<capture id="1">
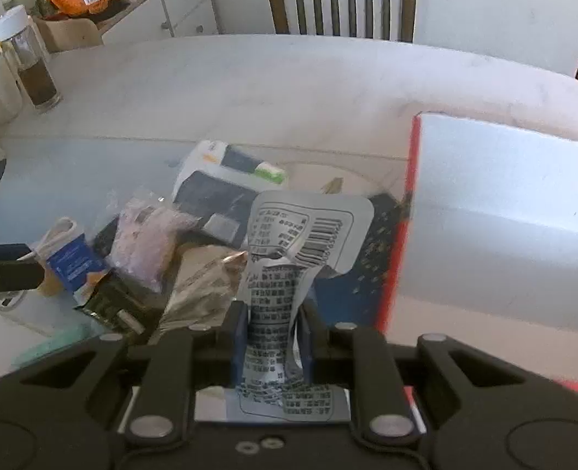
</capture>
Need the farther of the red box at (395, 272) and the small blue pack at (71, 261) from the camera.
The small blue pack.
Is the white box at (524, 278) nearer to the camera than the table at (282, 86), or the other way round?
The white box.
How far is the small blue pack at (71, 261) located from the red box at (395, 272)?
0.291 meters.
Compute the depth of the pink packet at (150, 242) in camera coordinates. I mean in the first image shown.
0.345 meters.
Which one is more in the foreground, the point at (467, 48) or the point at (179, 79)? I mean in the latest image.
The point at (179, 79).
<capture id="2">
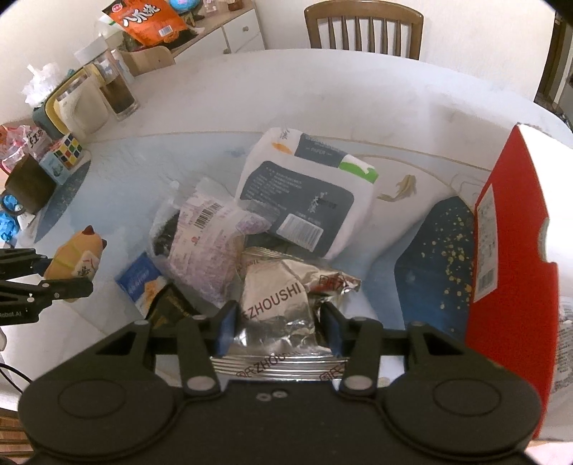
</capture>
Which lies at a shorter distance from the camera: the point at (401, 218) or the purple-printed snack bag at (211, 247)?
The purple-printed snack bag at (211, 247).
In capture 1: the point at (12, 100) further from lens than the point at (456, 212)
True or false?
True.
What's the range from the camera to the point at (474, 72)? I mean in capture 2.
0.727 meters.
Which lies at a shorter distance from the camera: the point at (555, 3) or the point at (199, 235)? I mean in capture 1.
The point at (199, 235).
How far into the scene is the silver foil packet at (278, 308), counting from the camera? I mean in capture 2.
0.124 meters.
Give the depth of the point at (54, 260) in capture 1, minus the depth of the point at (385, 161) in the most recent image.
0.076 meters.
